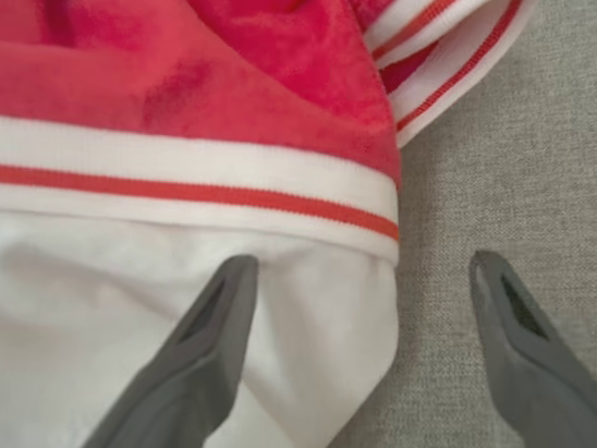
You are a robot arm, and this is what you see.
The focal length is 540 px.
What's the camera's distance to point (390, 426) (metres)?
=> Maybe 0.131 m.
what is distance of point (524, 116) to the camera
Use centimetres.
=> Its depth is about 15.6 cm.
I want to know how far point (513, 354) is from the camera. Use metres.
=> Close to 0.078 m.
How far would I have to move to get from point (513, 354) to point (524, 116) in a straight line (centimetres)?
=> Estimated: 10.2 cm.
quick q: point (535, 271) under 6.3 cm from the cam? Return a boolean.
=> false
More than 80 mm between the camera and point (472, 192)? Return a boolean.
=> true
